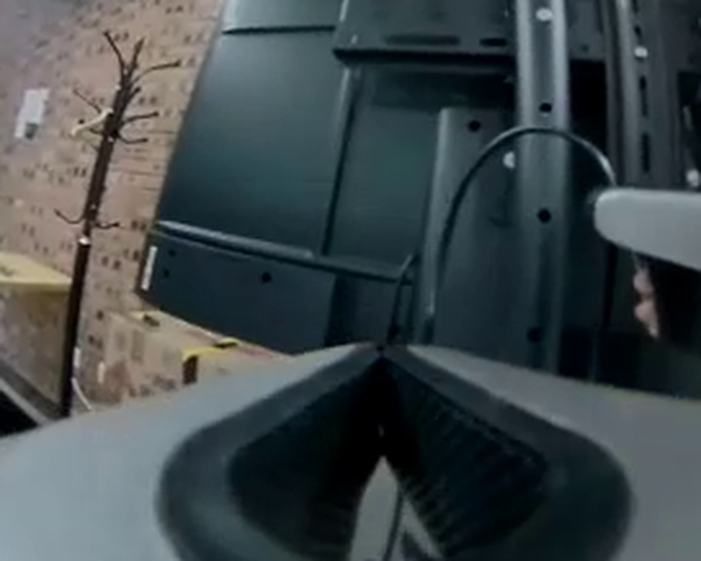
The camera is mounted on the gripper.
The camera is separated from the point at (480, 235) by three hundred sixty-six millimetres.
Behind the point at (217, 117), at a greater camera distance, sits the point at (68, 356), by six hundred ninety-three millimetres.
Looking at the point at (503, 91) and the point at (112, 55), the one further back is the point at (112, 55).
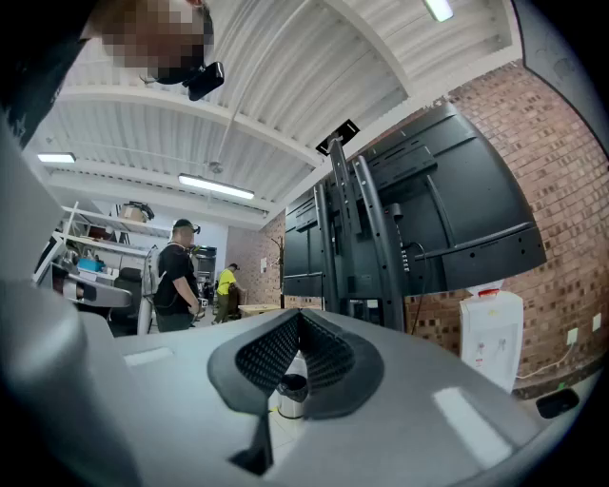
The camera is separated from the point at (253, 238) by three thousand six hundred seventy millimetres.
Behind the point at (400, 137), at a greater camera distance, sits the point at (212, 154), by one thousand two hundred forty-three millimetres.
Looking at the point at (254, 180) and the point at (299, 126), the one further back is the point at (254, 180).
